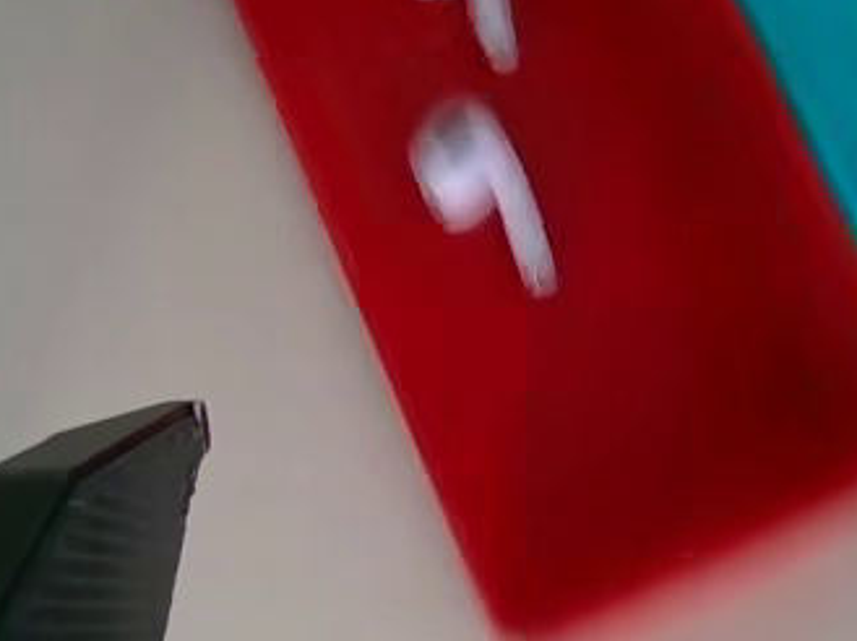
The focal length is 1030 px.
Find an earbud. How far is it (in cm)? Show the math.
Pixel: (464, 165)
Opposite edges: (443, 226), (527, 184)
Apparent span = sqrt((527 - 443)**2 + (226 - 184)**2) = 94 px
Real span ~ 2.4 cm
Depth = focal length * real span / apparent span = 1030 * 2.4 / 94 = 26.3 cm
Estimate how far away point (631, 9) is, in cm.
29.3
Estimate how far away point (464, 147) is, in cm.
26.3
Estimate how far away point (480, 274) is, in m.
0.265
